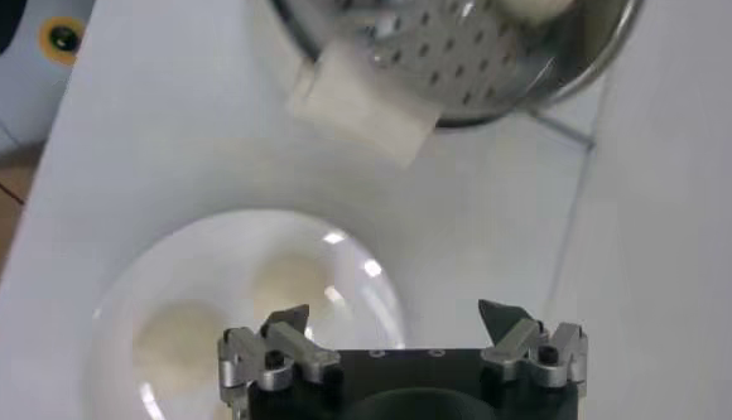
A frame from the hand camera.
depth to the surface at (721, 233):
394 mm
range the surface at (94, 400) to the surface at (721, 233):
611 mm
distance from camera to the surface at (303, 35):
275 mm
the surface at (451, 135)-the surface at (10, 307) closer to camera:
The surface at (10, 307)
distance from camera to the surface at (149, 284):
386 mm
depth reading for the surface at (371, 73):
256 mm
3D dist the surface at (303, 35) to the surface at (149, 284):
266 mm
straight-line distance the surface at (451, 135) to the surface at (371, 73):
264 mm
